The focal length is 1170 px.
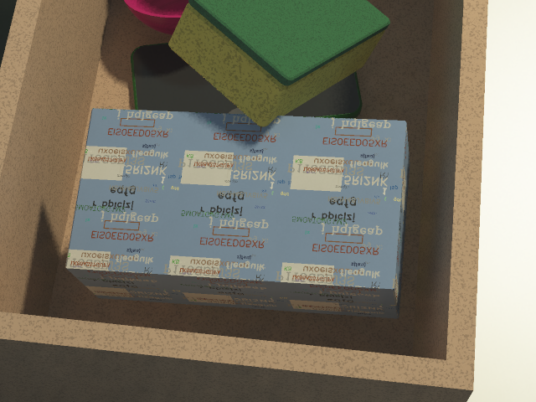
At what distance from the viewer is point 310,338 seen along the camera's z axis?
29.15 inches

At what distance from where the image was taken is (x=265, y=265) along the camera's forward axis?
2.016 feet

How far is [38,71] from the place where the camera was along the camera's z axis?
657 millimetres

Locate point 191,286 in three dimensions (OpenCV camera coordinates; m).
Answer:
(-0.042, 0.046, 0.638)

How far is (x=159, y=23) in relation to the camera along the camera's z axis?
0.788 metres

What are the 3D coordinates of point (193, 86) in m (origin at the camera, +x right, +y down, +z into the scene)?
(-0.051, -0.079, 0.809)

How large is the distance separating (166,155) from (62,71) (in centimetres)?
11.4

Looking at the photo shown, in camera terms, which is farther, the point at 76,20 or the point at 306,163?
the point at 76,20

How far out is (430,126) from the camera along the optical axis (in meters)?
0.772

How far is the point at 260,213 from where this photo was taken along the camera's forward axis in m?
0.625

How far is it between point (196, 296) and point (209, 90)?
19.7cm

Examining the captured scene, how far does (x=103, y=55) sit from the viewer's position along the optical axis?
829 mm

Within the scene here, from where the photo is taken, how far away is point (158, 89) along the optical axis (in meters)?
0.808

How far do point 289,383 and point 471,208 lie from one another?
0.128m

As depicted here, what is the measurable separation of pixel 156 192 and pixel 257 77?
8.4 centimetres

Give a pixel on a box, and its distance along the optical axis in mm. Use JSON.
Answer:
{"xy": [243, 211], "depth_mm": 626}

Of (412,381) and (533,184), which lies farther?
(533,184)

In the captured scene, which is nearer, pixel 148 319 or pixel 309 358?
pixel 309 358
